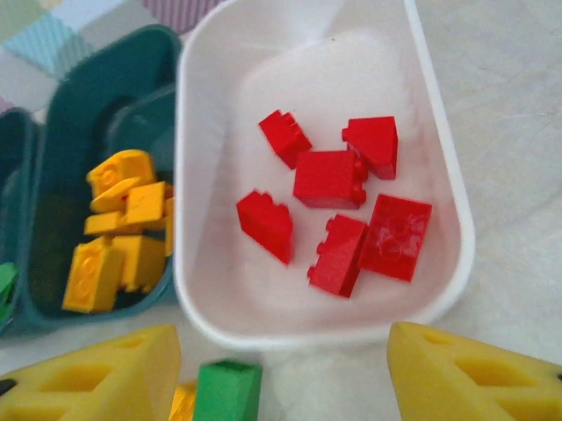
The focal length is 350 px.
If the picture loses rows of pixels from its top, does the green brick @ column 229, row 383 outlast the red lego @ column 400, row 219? yes
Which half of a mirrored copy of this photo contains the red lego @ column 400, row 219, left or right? left
